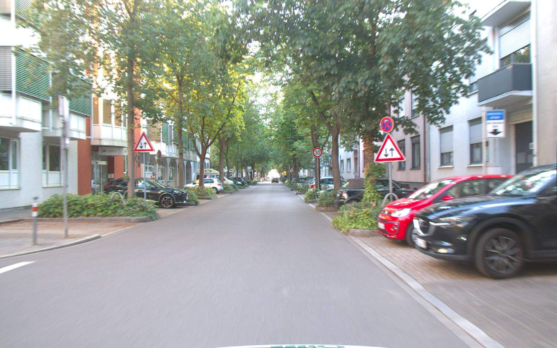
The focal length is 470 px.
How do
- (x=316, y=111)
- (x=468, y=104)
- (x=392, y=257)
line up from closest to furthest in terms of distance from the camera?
(x=392, y=257), (x=468, y=104), (x=316, y=111)

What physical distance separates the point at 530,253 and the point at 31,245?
393 inches

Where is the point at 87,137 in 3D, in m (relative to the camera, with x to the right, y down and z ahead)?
(-11.94, -2.00, 28.61)

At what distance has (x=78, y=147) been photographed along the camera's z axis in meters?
26.7

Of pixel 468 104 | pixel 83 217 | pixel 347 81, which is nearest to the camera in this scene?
pixel 347 81

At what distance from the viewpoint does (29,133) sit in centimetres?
2066

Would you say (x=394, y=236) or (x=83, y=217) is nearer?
(x=394, y=236)

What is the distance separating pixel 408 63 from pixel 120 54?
963 centimetres

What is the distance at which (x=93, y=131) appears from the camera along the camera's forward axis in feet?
95.9

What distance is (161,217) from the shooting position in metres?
18.7

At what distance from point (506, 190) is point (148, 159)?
1490 inches

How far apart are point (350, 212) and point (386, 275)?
5.97m

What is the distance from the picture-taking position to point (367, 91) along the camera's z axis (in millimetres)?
12451

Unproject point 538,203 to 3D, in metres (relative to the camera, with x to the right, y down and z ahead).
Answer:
(3.76, 0.46, 6.89)

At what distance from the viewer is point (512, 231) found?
6815mm

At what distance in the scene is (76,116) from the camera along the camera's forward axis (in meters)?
23.7

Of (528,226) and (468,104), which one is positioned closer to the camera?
(528,226)

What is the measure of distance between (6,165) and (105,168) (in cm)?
1193

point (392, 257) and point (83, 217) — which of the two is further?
point (83, 217)

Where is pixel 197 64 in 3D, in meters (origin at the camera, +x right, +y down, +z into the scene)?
(-3.27, -3.90, 17.93)

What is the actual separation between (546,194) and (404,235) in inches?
134

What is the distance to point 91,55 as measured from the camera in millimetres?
16561

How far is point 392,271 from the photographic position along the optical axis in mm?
7662
